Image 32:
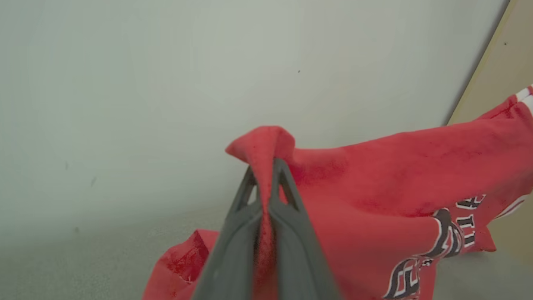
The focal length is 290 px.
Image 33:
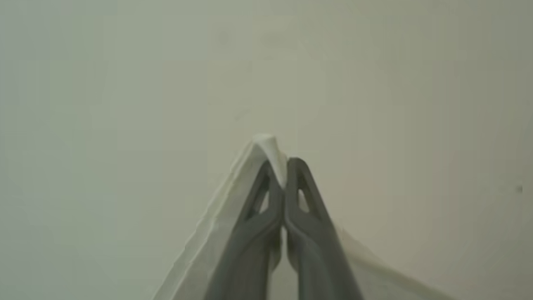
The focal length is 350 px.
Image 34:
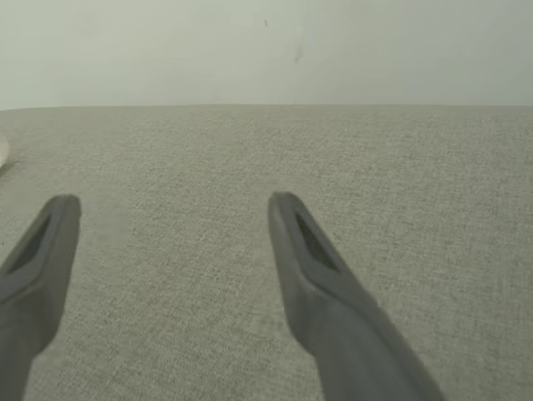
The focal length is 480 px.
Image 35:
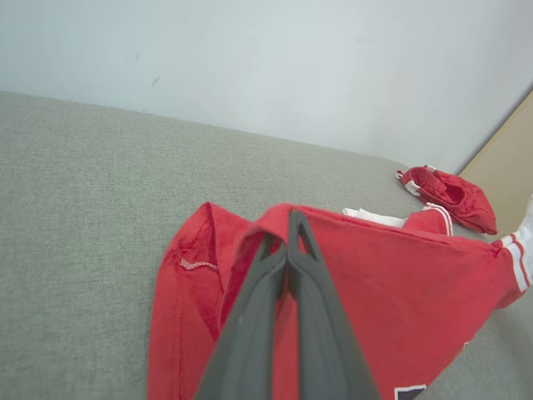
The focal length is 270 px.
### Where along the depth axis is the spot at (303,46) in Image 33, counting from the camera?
39.7 cm

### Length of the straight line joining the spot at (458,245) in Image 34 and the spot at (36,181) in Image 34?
26.0 cm

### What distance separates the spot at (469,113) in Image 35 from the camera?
82.8 cm

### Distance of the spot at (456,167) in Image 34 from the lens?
22.4 cm

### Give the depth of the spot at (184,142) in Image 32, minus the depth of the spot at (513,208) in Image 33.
17.3 cm

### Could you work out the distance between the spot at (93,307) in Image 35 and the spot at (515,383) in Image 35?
39.6 cm

